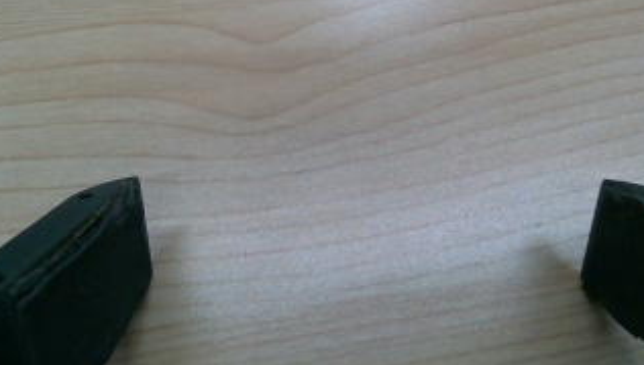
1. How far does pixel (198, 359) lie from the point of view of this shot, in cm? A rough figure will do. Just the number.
9
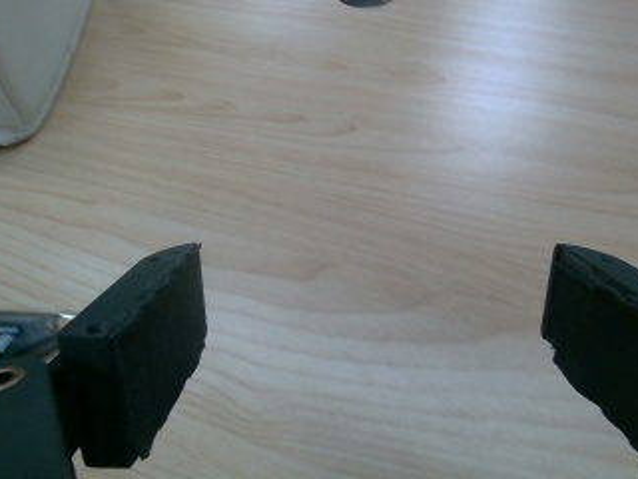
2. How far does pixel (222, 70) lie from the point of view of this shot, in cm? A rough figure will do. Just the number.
30
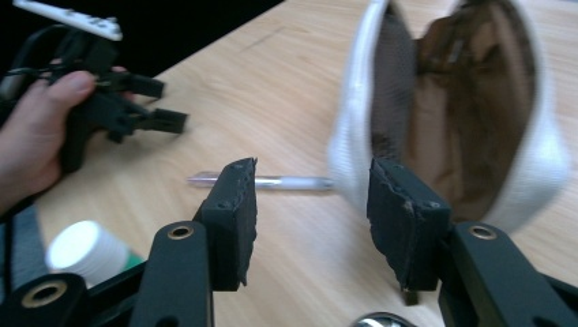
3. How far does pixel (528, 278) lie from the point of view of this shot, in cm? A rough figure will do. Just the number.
5
